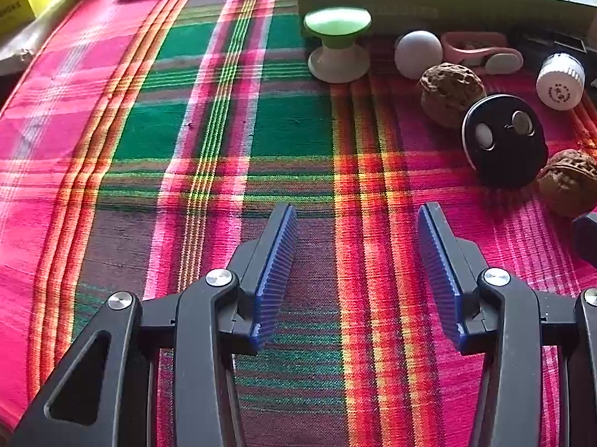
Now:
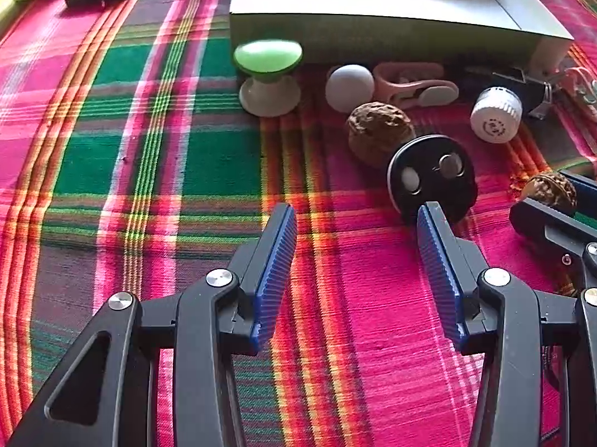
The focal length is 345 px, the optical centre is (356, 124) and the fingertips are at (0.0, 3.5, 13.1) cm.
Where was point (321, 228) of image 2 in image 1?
[394, 187]
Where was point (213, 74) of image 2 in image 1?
[279, 46]
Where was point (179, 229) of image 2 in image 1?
[247, 189]
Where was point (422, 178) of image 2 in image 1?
[494, 136]
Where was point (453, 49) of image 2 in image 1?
[514, 21]
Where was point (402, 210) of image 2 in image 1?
[477, 167]
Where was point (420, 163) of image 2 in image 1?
[492, 122]
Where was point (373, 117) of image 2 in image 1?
[445, 75]
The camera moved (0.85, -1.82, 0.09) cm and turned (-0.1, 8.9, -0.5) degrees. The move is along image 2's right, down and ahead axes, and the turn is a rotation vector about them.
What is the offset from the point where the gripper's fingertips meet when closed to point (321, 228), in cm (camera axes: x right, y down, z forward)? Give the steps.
Same point in image 1: (394, 187)
Lens distortion: too large to triangulate
Estimated depth: about 13.9 cm
Right of the camera: about -1.5 cm
Down from the camera: about 4.4 cm
Offset = (right, down, depth) - fingertips = (-1.5, 4.4, 13.9) - (0.0, 3.5, 13.1) = (-1.5, 0.9, 0.8) cm
Between the fingers? maybe
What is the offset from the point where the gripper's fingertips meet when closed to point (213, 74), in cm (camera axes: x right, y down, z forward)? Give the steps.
Same point in image 1: (279, 46)
Lens distortion: small
Corrected for the turn = (279, 46) rotated by (0.1, -8.9, 0.5) degrees = (221, 41)
Parallax in y = 41 - 74 = -33 px
Pixels from centre = 41 - 124 = -83 px
Depth = (focal length * move down - pixels from centre * move ahead) / parallax = (345 * (-1.82) - (-83) * 0.09) / (-33) = (-627.9 - (-7.47)) / (-33) = -620.43 / (-33) = 18.8 cm
Right of the camera: about -8.4 cm
Down from the camera: about -2.9 cm
Offset = (right, down, depth) - fingertips = (-8.4, -2.9, 18.8) - (0.0, 3.5, 13.1) = (-8.4, -6.4, 5.7) cm
Between the fingers? no
